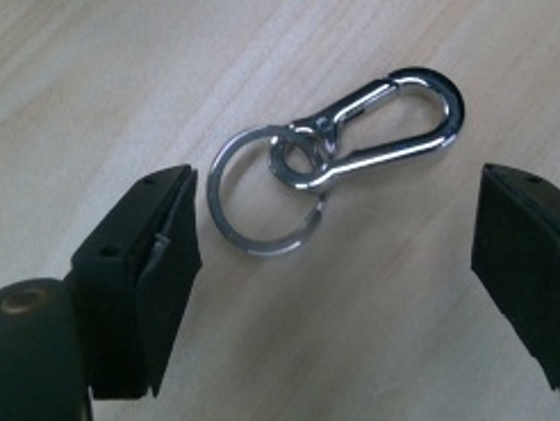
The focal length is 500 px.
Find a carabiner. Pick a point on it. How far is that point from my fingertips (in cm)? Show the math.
Where the fingertips would meet: pixel (331, 201), depth ≈ 11.4 cm
Carabiner: pixel (319, 128), depth ≈ 12.4 cm
Ahead = object depth − fingertip depth = 12.4 − 11.4 = 1.0 cm
Right of the fingertips ≈ -0.2 cm
Down from the fingertips ≈ -1.7 cm
Total distance = √(ahead² + right² + down²) = √(1.0² + (-0.2)² + (-1.7)²) = 2.0 cm
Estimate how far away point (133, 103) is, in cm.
12.4
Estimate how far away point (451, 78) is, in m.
0.128
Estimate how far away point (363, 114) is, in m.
0.126
